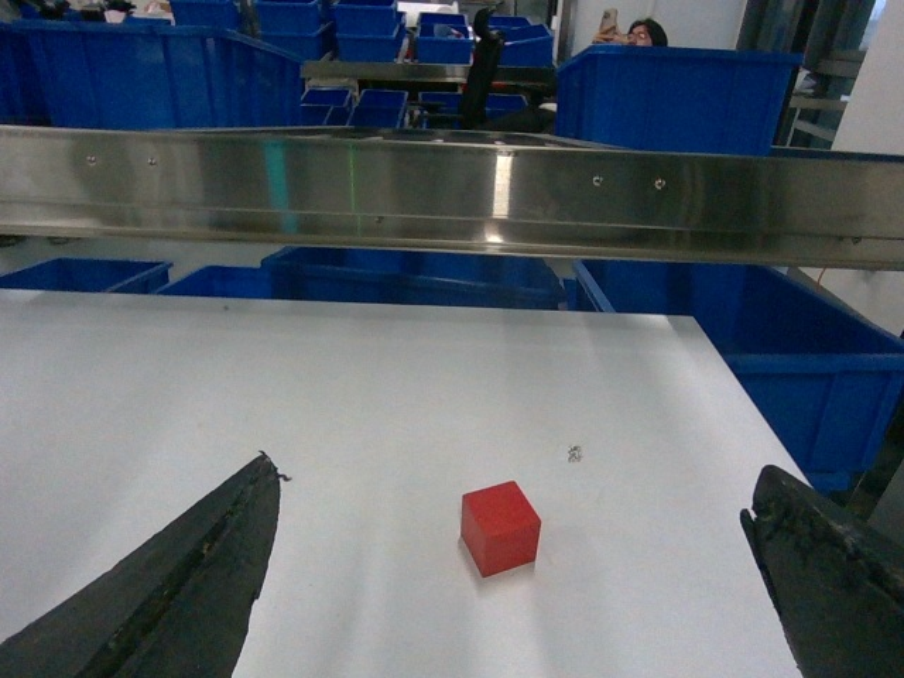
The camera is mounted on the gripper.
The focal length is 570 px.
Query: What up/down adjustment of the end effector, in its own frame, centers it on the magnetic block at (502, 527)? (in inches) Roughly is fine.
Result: down: 7 in
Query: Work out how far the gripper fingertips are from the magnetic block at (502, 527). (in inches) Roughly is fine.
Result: 9 in
